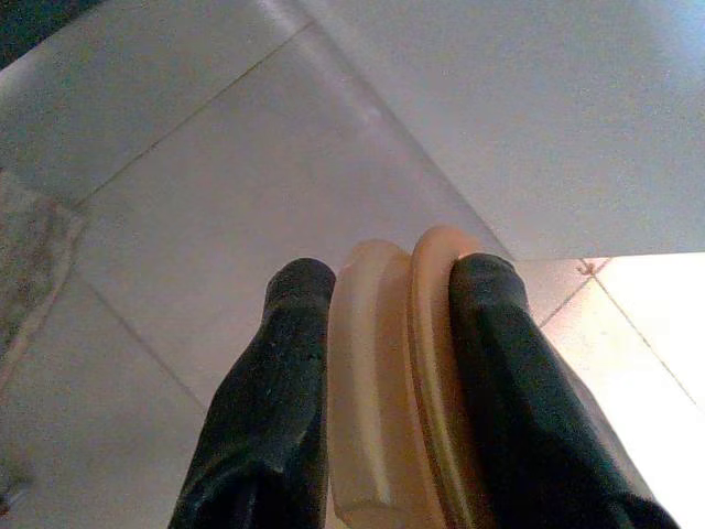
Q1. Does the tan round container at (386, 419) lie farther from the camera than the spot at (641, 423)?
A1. Nope

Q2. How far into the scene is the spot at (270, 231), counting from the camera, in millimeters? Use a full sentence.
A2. The spot at (270, 231) is at a depth of 659 mm.

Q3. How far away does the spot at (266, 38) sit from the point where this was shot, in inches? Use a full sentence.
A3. Relative to the camera, the spot at (266, 38) sits at a depth of 26.5 in.

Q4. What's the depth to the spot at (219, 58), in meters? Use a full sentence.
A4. The depth of the spot at (219, 58) is 0.664 m.

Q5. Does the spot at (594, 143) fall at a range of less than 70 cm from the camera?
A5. Yep

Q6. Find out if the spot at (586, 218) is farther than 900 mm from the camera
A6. Nope

